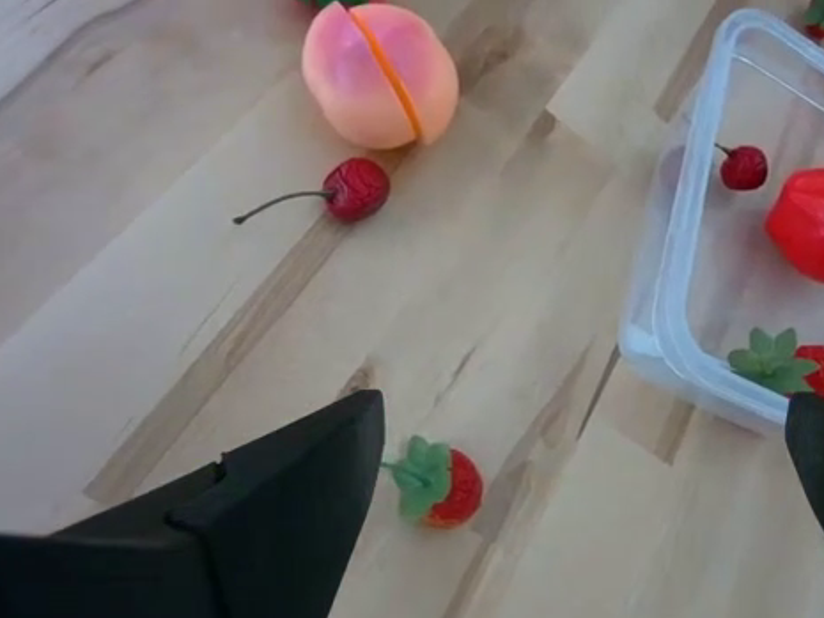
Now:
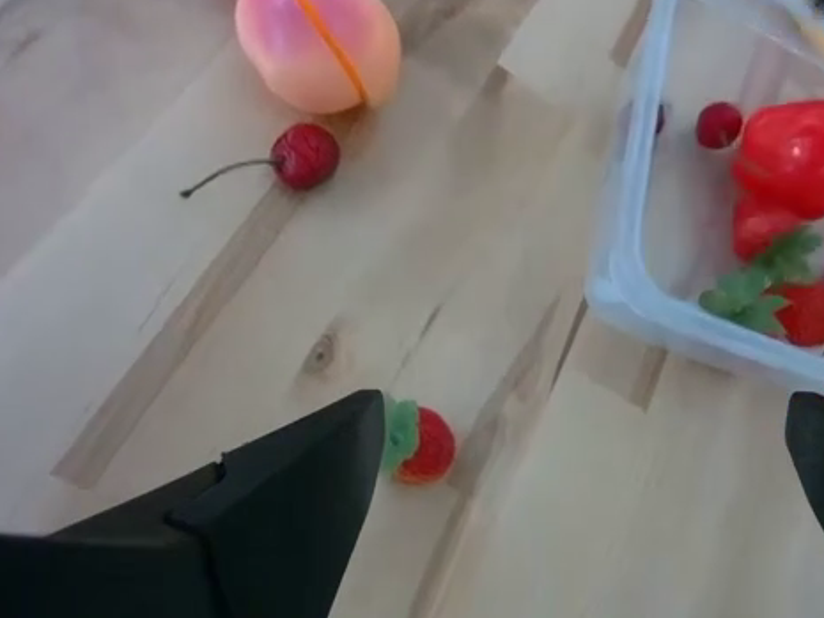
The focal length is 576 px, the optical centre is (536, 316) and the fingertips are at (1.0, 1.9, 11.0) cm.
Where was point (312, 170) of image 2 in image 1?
[362, 204]
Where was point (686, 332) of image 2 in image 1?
[715, 389]
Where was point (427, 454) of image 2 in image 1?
[456, 498]
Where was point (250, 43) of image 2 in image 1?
[314, 77]
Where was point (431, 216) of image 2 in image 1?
[472, 257]
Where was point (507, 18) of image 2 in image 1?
[558, 64]
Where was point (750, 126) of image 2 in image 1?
[787, 188]
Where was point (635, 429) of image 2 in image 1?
[659, 484]
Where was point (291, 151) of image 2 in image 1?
[343, 184]
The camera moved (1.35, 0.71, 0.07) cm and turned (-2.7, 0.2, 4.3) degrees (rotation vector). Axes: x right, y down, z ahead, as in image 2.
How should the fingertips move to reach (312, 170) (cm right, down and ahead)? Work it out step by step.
Same point in image 1: (362, 204)
Lens distortion: small
Corrected for the turn = (362, 204) rotated by (2.7, -0.2, -4.3) degrees = (349, 189)
Parallax in x = 349 - 312 = 37 px
Pixels from centre = 349 - 536 = -187 px
Depth = (focal length × move right - pixels from centre × move ahead) / parallax = (576 × 1.35 - (-187) × 0.07) / 37 = (777.6 - (-13.09)) / 37 = 790.69 / 37 = 21.4 cm
Right of the camera = (x - centre x) × depth / focal length = (312 - 536) × 21.4 / 576 = -8.3 cm
Down from the camera = (y - centre y) × depth / focal length = (170 - 316) × 21.4 / 576 = -5.4 cm
From the fingertips = (right, down, depth) - fingertips = (-8.3, -5.4, 21.4) - (1.0, 1.9, 11.0) = (-9.3, -7.3, 10.4) cm
Between the fingers? no
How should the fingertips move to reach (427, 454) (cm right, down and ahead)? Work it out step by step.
Same point in image 1: (456, 498)
Lens distortion: small
Corrected for the turn = (456, 498) rotated by (2.7, -0.2, -4.3) degrees = (468, 474)
Parallax in x = 468 - 427 = 41 px
Pixels from centre = 468 - 536 = -68 px
Depth = (focal length × move right - pixels from centre × move ahead) / parallax = (576 × 1.35 - (-68) × 0.07) / 41 = (777.6 - (-4.76)) / 41 = 782.36 / 41 = 19.1 cm
Right of the camera = (x - centre x) × depth / focal length = (427 - 536) × 19.1 / 576 = -3.6 cm
Down from the camera = (y - centre y) × depth / focal length = (454 - 316) × 19.1 / 576 = 4.6 cm
From the fingertips = (right, down, depth) - fingertips = (-3.6, 4.6, 19.1) - (1.0, 1.9, 11.0) = (-4.6, 2.7, 8.1) cm
Between the fingers? no
